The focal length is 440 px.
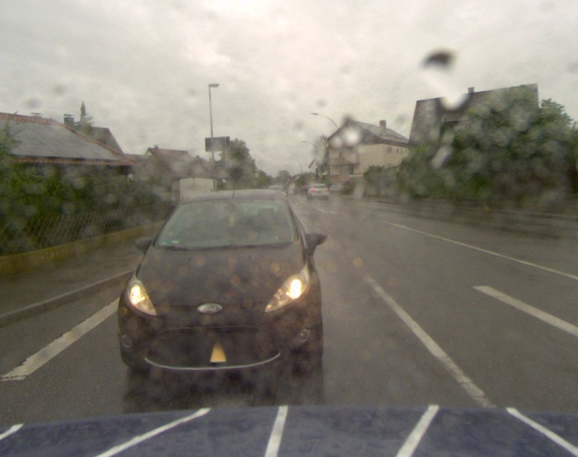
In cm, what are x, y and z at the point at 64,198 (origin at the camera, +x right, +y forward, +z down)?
(-492, 966, -67)

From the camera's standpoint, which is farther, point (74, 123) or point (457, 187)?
point (74, 123)

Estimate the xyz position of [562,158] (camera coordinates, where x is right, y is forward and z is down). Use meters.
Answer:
(12.62, 20.39, -3.29)

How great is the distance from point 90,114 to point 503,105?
38.6m

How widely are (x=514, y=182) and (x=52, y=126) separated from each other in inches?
870

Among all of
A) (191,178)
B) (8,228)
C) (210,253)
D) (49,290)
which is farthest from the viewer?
(191,178)

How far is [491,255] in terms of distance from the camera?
943 cm

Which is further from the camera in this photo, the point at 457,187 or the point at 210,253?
the point at 457,187

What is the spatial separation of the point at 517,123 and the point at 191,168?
28744 mm

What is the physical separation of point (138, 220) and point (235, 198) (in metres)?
25.9

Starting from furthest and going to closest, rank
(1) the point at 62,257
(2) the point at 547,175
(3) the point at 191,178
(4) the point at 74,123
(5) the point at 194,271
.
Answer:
(4) the point at 74,123 > (3) the point at 191,178 > (2) the point at 547,175 > (1) the point at 62,257 > (5) the point at 194,271

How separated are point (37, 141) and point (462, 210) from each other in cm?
1861

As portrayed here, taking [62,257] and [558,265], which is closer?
[558,265]

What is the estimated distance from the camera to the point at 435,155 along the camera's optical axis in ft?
87.8

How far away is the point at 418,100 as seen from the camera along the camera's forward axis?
41.7 meters

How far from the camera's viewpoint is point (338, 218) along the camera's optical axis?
64.4ft

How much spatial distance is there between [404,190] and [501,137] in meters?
11.7

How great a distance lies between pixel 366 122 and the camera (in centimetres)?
7286

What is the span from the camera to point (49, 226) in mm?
8712

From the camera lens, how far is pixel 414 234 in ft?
42.9

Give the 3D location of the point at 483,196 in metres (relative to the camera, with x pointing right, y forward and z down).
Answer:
(9.88, 22.64, -1.70)

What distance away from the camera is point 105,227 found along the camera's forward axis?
35.6 feet

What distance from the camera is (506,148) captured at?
2120 cm
